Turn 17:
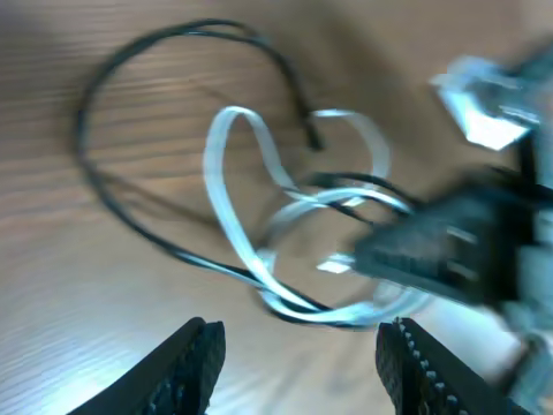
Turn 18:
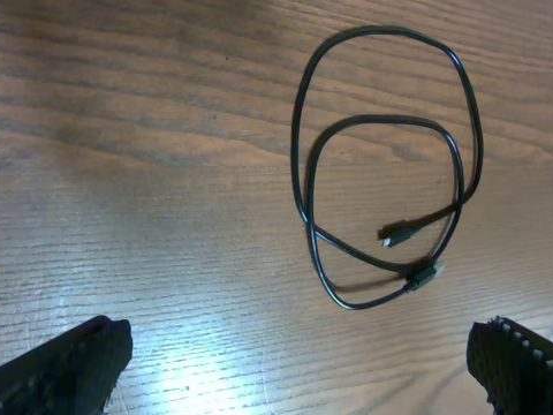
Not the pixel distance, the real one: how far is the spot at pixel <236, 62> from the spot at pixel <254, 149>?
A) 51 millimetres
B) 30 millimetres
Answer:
A) 51 millimetres
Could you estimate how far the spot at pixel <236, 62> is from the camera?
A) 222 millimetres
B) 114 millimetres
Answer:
A) 222 millimetres
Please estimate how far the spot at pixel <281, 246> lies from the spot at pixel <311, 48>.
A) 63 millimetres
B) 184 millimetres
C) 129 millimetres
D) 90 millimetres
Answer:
C) 129 millimetres
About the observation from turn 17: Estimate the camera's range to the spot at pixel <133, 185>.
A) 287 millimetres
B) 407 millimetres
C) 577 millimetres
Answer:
A) 287 millimetres
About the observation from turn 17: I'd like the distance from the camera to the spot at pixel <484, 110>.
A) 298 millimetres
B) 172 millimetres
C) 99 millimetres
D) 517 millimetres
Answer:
B) 172 millimetres
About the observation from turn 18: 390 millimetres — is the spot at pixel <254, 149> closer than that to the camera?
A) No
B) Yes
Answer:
B) Yes
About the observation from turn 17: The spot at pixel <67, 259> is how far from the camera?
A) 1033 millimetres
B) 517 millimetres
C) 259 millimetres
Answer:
C) 259 millimetres
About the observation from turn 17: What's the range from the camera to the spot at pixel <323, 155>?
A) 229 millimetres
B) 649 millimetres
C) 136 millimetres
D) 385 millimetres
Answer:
D) 385 millimetres
